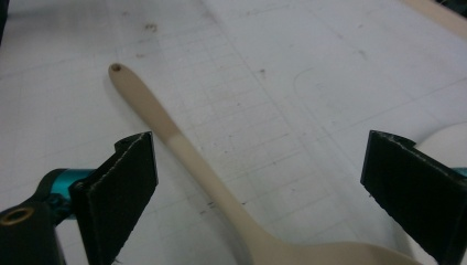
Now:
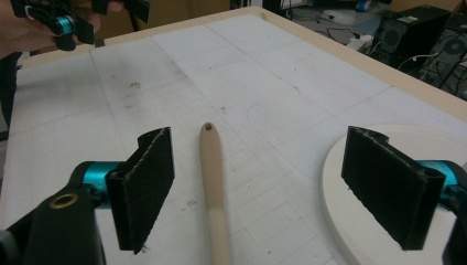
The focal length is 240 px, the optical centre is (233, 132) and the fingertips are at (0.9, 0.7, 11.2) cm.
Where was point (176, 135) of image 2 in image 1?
[198, 103]
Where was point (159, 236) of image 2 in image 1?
[167, 248]
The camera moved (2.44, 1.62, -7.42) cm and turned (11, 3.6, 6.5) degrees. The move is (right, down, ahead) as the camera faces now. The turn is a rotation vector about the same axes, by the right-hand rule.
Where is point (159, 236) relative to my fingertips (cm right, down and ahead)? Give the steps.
Same point in image 1: (167, 248)
Lens distortion: small
Without the rotation = (167, 248) rotated by (-11, -3.6, -6.5) degrees = (159, 324)
Parallax in y = 324 − 236 = 88 px
Pixels from centre = 324 − 132 = 192 px
Depth = (focal length × move down − pixels from centre × move ahead) ÷ parallax = (240 × 1.62 − 192 × (-7.42)) ÷ 88 = (388.8 − (-1424.64)) ÷ 88 = 1813.44 ÷ 88 = 20.6 cm
Right of the camera = (x − centre x) × depth ÷ focal length = (159 − 233) × 20.6 ÷ 240 = -6.4 cm
Down from the camera = (y − centre y) × depth ÷ focal length = (236 − 132) × 20.6 ÷ 240 = 8.9 cm
Offset = (right, down, depth) − fingertips = (-6.4, 8.9, 20.6) − (0.9, 0.7, 11.2) = (-7.3, 8.2, 9.4) cm
Would closing now pinch that exact spot? no
